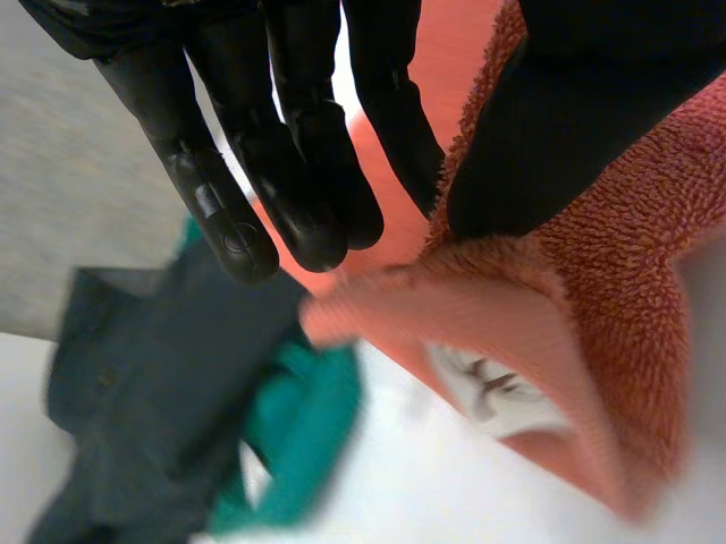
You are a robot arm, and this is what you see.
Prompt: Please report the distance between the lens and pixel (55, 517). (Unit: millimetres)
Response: around 299mm

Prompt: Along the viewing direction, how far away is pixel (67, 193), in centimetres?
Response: around 59.6cm

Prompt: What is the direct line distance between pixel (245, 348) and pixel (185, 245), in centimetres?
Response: around 24.3cm

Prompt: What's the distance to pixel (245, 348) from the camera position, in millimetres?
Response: around 247mm

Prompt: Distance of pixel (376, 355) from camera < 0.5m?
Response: yes

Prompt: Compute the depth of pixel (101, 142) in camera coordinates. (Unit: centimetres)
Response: around 59.6cm

